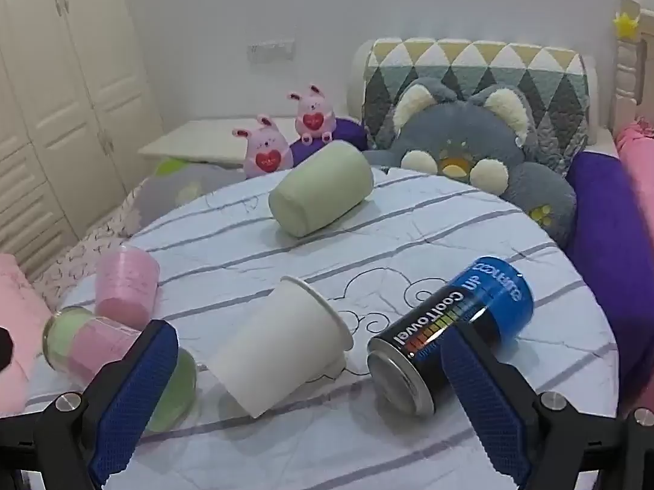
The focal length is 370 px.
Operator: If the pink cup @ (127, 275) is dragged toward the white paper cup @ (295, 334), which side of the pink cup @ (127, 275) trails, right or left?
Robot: left
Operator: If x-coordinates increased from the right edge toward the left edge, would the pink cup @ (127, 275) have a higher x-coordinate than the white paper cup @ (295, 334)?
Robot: yes
